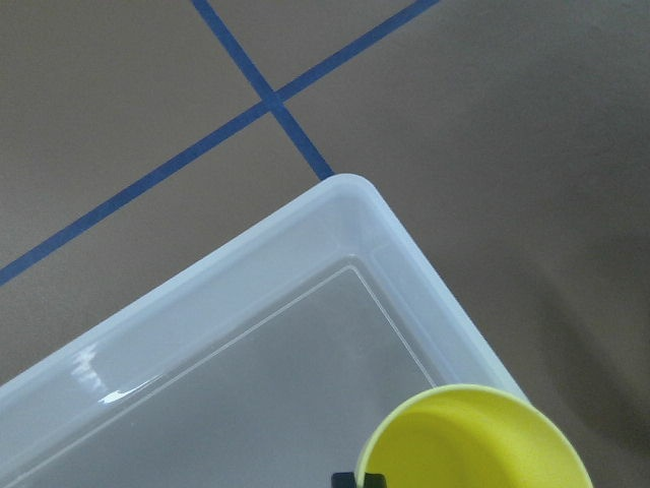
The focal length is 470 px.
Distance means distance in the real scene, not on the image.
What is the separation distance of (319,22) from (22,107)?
0.217m

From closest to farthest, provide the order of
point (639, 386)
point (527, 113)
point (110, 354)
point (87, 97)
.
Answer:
point (110, 354), point (639, 386), point (527, 113), point (87, 97)

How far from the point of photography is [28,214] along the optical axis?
0.311m

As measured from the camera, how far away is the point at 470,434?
20.6 centimetres

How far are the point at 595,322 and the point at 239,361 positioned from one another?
204 mm

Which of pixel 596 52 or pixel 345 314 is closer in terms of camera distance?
pixel 345 314

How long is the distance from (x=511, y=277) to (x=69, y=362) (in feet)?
0.759

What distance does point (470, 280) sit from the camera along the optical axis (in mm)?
277

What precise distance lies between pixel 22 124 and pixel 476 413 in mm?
341

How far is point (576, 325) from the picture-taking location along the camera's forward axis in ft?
0.872

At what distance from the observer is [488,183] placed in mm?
291

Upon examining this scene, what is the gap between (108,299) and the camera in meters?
0.292

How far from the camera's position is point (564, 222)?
0.281 meters

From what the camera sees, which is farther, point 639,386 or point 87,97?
point 87,97

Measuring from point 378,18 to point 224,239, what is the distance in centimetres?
18.4

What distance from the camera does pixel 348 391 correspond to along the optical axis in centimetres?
26.6

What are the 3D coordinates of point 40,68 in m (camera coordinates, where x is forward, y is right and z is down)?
(0.338, -0.205, -0.128)

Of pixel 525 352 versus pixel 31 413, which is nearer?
pixel 31 413

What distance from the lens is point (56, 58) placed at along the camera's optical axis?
339 mm

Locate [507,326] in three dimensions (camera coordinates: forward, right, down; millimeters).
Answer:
(269, 103, 46)

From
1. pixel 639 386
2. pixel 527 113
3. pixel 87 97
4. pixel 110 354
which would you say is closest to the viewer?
pixel 110 354

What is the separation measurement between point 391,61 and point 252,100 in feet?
0.317

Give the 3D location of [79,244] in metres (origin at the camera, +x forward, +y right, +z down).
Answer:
(0.303, -0.157, -0.001)
